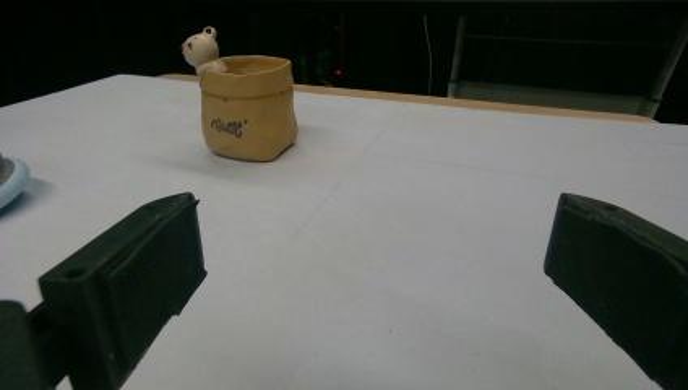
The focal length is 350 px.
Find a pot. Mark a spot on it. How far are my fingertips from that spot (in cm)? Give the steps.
Where the fingertips would meet: at (371, 215), depth ~ 11.2 cm
Pot: at (247, 106), depth ~ 28.2 cm
Ahead = object depth - fingertip depth = 28.2 - 11.2 = 17.0 cm
Right of the fingertips ~ -8.5 cm
Down from the fingertips ~ -7.7 cm
Distance = sqrt(ahead**2 + right**2 + down**2) = sqrt(17.0**2 + (-8.5)**2 + (-7.7)**2) = 20.5 cm
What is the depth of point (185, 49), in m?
0.275
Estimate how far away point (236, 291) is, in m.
0.185
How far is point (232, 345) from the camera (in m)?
0.158
